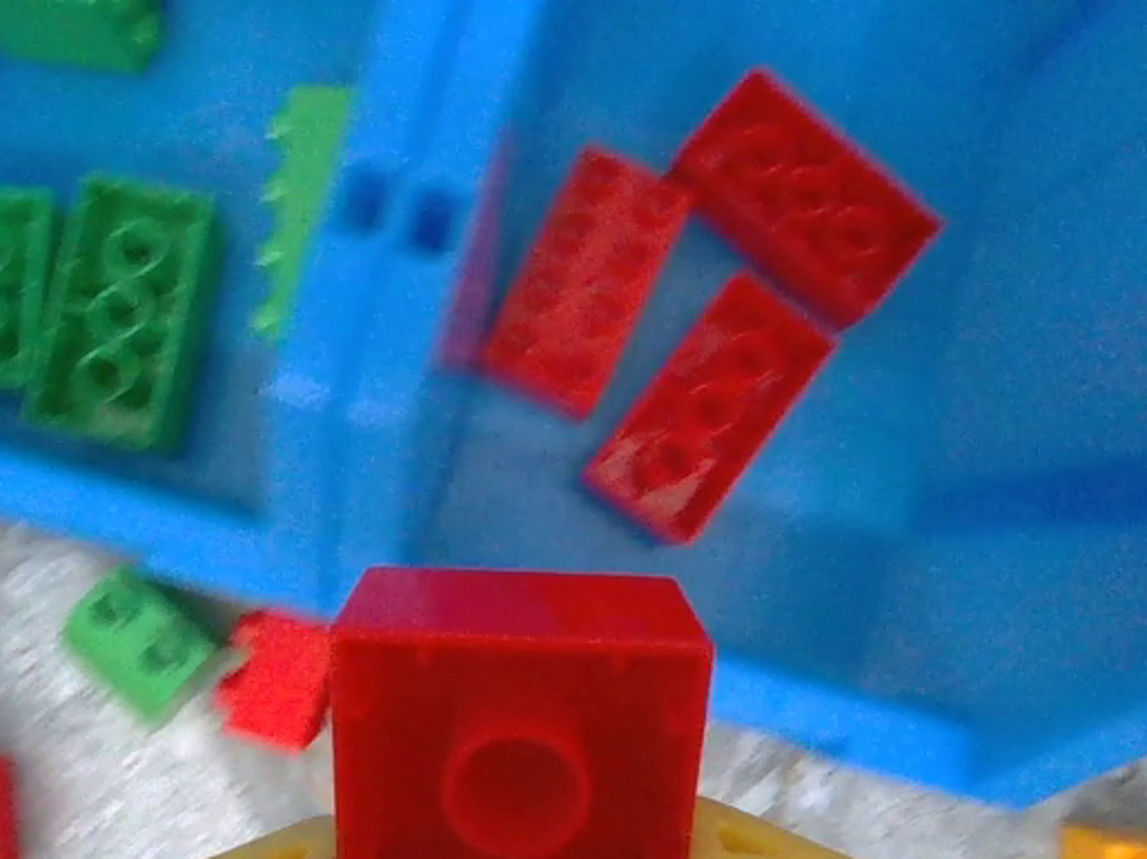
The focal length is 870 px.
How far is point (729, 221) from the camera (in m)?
0.230
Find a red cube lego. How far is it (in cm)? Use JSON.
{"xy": [749, 354], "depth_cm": 22.0}
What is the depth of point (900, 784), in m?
0.239
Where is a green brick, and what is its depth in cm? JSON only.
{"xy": [136, 270], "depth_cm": 21.7}
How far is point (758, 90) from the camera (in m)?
0.224
